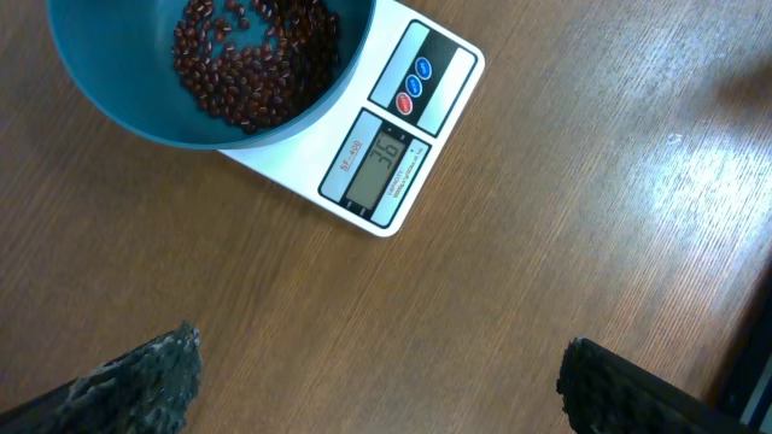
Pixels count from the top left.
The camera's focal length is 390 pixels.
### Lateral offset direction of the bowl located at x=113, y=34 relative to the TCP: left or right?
Left for the bowl located at x=113, y=34.

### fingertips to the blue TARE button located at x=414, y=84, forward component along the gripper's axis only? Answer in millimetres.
I'd say 218 millimetres.

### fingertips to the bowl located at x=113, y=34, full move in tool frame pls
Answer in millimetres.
The fingertips will meet the bowl located at x=113, y=34 after a gripper-frame move of 160 millimetres to the left, 69 millimetres up and 180 millimetres forward.

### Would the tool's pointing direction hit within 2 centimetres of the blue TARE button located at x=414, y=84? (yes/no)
no

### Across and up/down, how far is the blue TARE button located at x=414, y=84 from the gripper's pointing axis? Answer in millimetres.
It's 19 millimetres to the right and 35 millimetres up in the gripper's frame.

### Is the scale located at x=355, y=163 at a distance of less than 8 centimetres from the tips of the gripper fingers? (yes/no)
no

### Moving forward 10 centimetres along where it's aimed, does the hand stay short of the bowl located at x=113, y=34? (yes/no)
yes

